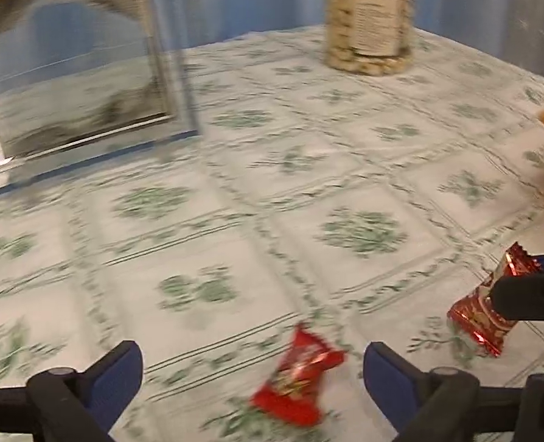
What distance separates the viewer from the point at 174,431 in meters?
0.17

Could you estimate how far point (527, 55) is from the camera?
1.07 meters

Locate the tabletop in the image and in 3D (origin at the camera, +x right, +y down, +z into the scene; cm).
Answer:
[205,231], at (-3.8, 0.6, 26.1)

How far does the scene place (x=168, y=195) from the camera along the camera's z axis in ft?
0.95

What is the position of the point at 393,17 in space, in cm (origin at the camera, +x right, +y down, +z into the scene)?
(12.7, -21.1, 42.8)

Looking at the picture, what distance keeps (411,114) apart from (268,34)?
0.31 metres

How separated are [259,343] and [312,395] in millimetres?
39

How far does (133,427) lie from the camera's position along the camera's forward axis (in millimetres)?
166

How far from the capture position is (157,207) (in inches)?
11.04

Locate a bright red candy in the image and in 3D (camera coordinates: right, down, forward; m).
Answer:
(296, 386), at (0.010, 0.064, 0.169)

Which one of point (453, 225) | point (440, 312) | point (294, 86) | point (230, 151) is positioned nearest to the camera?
point (440, 312)

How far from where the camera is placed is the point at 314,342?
177 millimetres

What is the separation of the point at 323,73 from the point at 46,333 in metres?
0.38

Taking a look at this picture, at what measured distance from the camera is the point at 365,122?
1.213 ft

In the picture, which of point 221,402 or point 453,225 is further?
point 453,225

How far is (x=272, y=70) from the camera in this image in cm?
47.9

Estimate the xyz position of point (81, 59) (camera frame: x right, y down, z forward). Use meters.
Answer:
(-0.135, -0.117, 0.292)

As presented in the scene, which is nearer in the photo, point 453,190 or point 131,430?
point 131,430

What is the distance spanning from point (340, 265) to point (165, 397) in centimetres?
11.3
